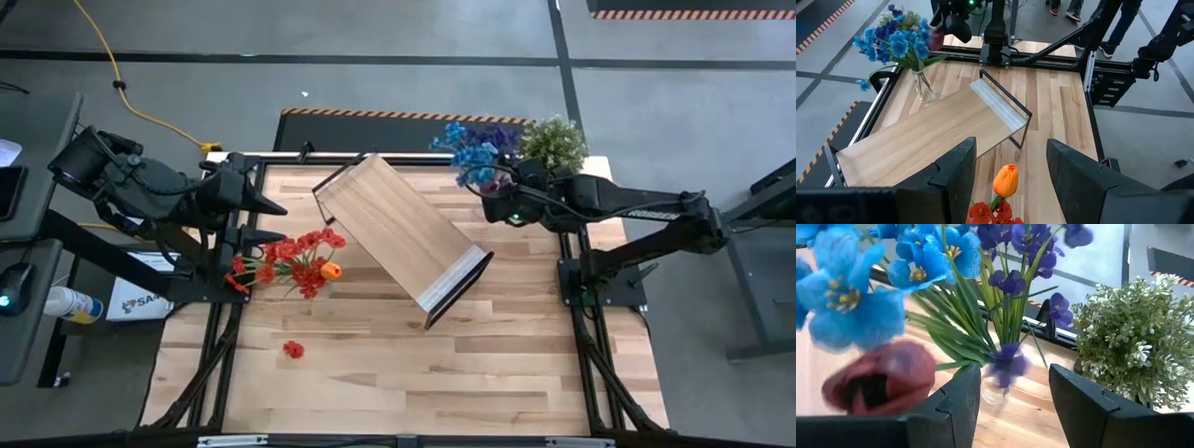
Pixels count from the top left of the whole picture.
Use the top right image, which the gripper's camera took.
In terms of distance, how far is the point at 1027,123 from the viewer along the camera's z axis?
20.08 inches

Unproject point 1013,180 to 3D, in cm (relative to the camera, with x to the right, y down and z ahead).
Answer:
(2.4, 8.8, 26.7)

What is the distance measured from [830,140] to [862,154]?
140.8 centimetres

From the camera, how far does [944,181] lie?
61 mm

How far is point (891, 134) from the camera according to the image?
0.473 metres

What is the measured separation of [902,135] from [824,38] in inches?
101.72

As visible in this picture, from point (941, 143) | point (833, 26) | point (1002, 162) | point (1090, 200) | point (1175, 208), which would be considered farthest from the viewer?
point (833, 26)

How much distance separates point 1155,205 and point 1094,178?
0.022 m

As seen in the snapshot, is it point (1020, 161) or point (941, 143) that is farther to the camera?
point (1020, 161)

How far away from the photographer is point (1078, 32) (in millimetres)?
702

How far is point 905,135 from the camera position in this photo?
472mm

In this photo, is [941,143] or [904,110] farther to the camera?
[904,110]

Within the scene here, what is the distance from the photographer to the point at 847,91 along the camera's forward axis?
180.1cm

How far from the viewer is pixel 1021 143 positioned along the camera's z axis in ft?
1.973

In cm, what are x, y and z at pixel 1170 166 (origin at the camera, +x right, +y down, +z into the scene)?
(134.7, 40.9, 154.1)

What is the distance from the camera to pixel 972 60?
84.6cm

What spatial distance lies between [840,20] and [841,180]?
289.2 centimetres

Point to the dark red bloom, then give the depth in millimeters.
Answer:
(936,39), 489 millimeters
